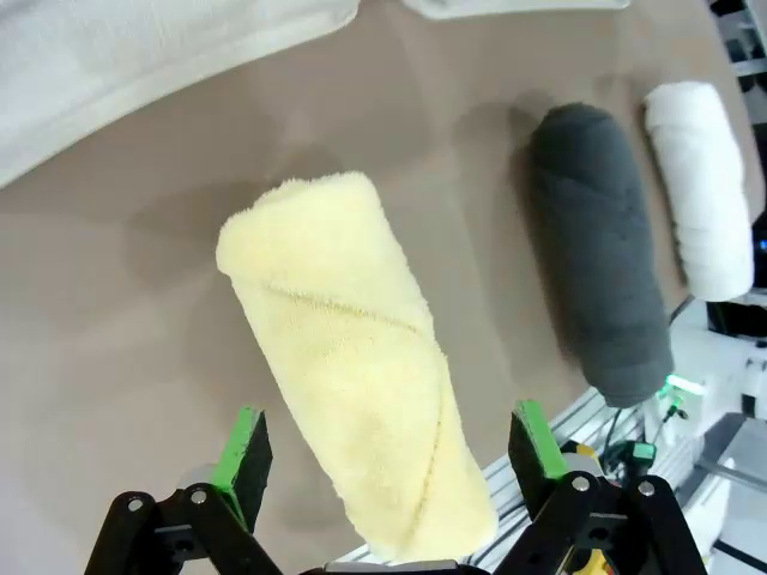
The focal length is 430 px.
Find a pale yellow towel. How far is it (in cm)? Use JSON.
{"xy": [354, 361], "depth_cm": 17.9}
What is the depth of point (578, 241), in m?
0.254
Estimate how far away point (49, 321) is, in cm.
18.6
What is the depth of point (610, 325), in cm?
25.8
